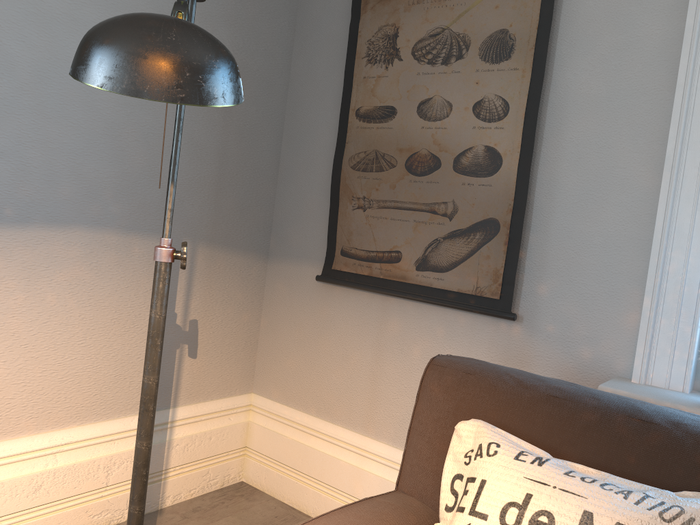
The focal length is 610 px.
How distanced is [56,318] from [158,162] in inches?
23.5

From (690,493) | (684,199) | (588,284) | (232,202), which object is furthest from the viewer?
(232,202)

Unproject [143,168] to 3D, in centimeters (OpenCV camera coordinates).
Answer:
(-68, -30, 200)

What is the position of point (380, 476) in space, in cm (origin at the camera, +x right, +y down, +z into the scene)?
(11, 75, 210)

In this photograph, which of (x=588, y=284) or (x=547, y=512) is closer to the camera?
(x=547, y=512)

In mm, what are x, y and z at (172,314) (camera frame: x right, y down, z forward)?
(-633, 198, 2163)

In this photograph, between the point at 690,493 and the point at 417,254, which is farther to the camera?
the point at 417,254

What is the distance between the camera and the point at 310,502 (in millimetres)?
2270

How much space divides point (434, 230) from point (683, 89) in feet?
2.64

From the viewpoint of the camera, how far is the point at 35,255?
1.76 meters

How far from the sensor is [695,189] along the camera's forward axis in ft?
5.10

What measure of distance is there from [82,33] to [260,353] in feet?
4.43

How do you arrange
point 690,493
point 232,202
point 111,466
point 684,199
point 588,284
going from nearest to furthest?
point 690,493
point 684,199
point 588,284
point 111,466
point 232,202

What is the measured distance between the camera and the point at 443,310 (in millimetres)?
2004

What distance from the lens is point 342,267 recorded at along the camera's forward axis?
7.31 feet

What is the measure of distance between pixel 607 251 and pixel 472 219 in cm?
41

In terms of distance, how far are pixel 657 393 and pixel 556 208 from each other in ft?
1.90

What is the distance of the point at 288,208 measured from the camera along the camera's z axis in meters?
2.45

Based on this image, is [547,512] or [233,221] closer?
[547,512]

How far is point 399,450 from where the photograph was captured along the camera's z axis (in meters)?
2.08

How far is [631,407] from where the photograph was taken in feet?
3.74

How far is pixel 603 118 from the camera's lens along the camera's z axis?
67.5 inches

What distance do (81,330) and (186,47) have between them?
5.31 ft
